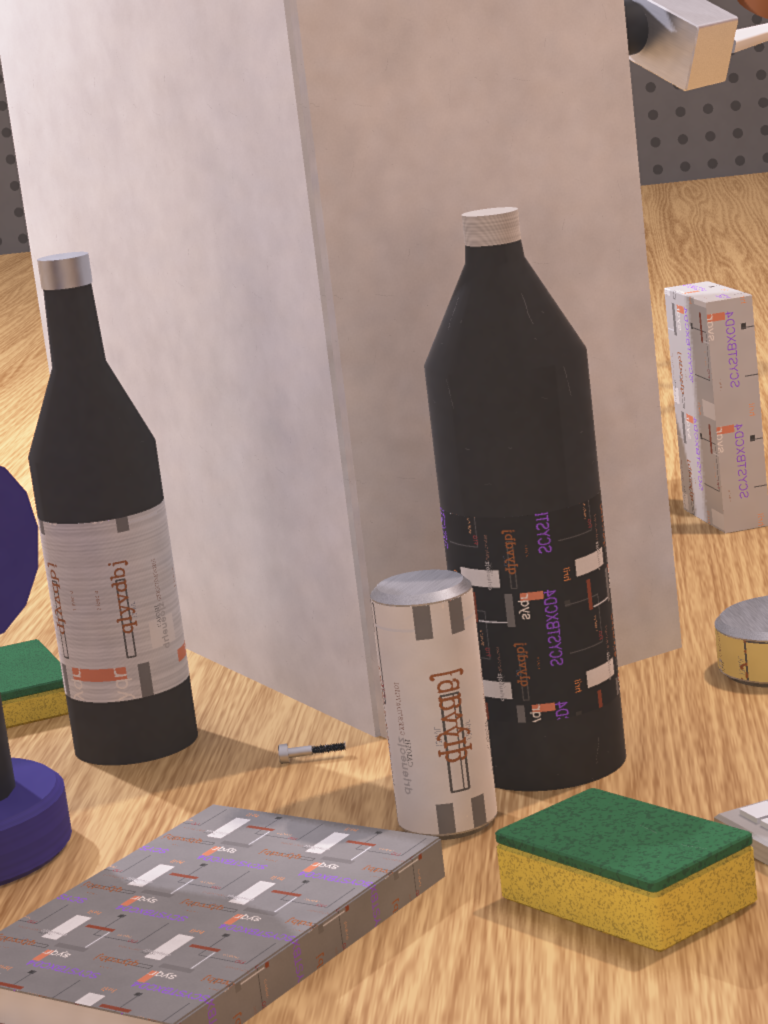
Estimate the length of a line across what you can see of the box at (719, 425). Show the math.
Real span ~ 19.1 cm
Opposite edges: (707, 281), (728, 532)
Span in the image = sqrt((728 - 707)**2 + (532 - 281)**2) = 252 px
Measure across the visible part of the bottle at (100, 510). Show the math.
Real span ~ 30.5 cm
Opposite edges: (62, 253), (138, 762)
Span in the image = sqrt((138 - 62)**2 + (762 - 253)**2) = 515 px
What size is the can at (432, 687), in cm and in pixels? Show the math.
Real span ~ 14.0 cm
Opposite edges: (418, 571), (451, 838)
Span in the image = sqrt((451 - 418)**2 + (838 - 571)**2) = 269 px
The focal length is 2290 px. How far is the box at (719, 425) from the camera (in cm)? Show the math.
Depth = focal length * real span / span in the image = 2290 * 19.1 / 252 = 173.6 cm
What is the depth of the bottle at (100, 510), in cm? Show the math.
Depth = focal length * real span / span in the image = 2290 * 30.5 / 515 = 135.6 cm
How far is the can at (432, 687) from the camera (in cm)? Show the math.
Depth = focal length * real span / span in the image = 2290 * 14.0 / 269 = 119.2 cm
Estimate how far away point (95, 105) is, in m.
1.51
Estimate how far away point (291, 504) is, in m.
1.39
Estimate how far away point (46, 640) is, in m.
1.65
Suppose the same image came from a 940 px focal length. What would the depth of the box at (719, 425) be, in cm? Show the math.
Depth = focal length * real span / span in the image = 940 * 19.1 / 252 = 71.2 cm
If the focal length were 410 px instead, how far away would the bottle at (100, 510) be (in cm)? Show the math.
Depth = focal length * real span / span in the image = 410 * 30.5 / 515 = 24.3 cm
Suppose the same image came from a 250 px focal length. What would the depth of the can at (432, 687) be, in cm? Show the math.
Depth = focal length * real span / span in the image = 250 * 14.0 / 269 = 13.0 cm
